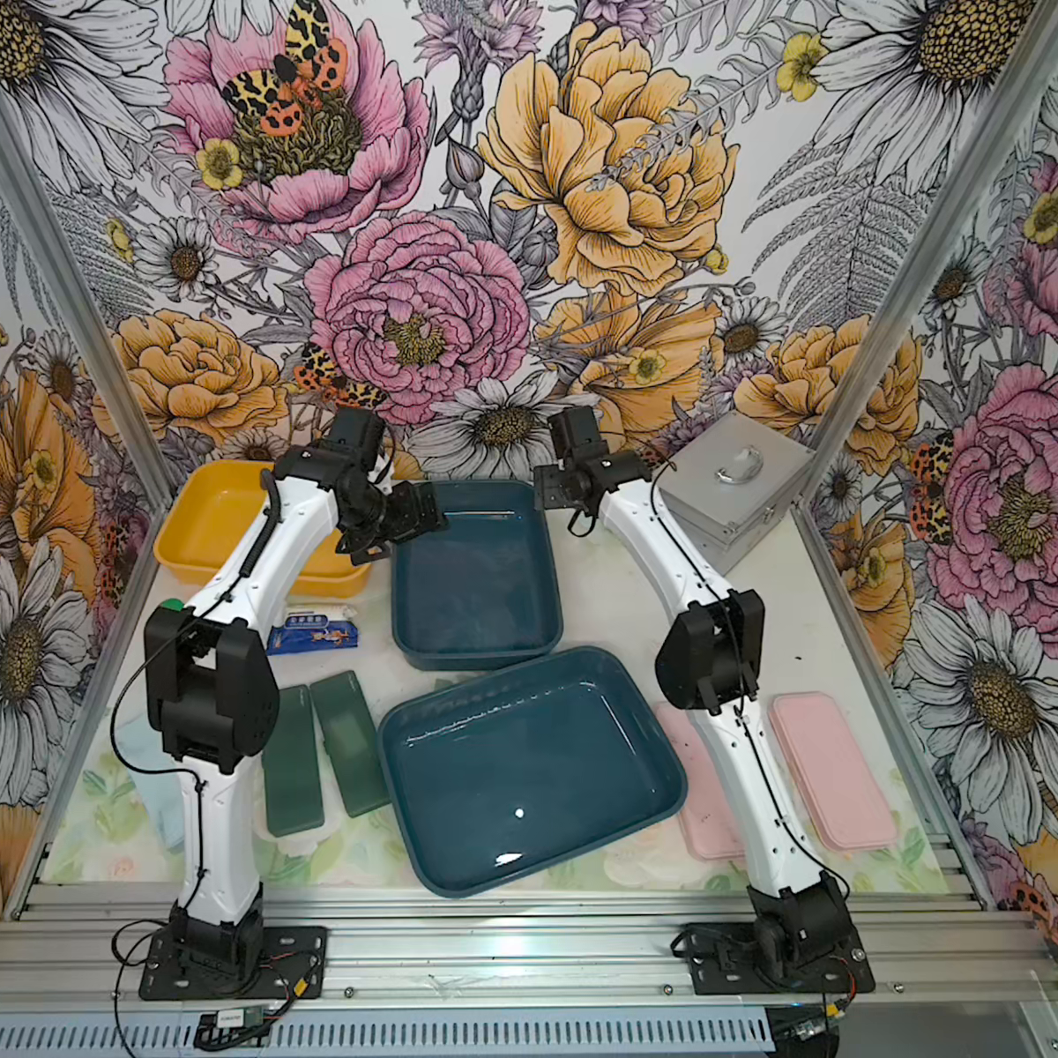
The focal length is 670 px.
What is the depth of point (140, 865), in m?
0.828
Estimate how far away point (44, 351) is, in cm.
92.5
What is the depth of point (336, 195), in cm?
88.2
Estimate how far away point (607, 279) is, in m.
0.974
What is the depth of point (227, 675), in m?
0.528
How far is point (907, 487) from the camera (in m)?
0.999
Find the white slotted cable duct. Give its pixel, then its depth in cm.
(293, 1035), 71.8 cm
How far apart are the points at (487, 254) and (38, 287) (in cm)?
61.5
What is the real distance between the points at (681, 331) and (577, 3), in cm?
45.1
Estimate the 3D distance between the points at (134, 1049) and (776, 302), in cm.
124.8
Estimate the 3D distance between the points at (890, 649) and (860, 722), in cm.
15.5
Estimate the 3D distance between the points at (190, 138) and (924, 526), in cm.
111.2
